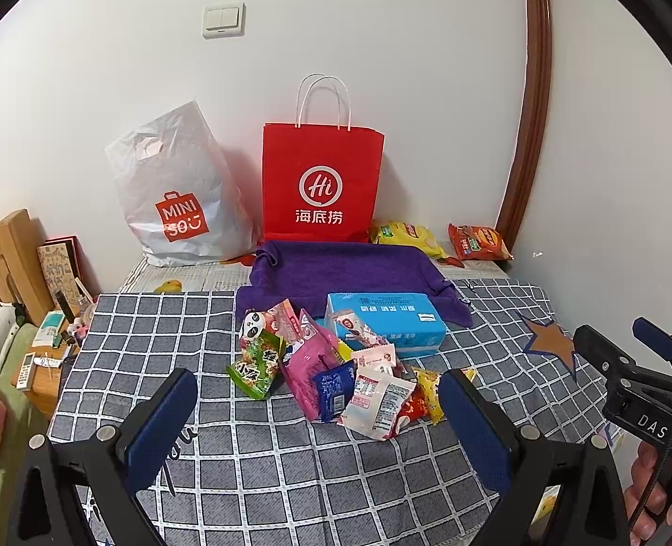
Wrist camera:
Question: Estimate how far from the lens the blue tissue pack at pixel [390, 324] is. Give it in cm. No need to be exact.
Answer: About 36 cm

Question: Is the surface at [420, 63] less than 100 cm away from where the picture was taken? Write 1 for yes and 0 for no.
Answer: 1

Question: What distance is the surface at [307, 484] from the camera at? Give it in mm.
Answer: About 218 mm

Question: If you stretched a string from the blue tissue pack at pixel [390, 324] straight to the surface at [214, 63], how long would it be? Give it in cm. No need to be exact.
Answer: About 60 cm

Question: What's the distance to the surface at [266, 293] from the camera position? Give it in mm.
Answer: About 423 mm

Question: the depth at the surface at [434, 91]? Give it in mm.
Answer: About 560 mm

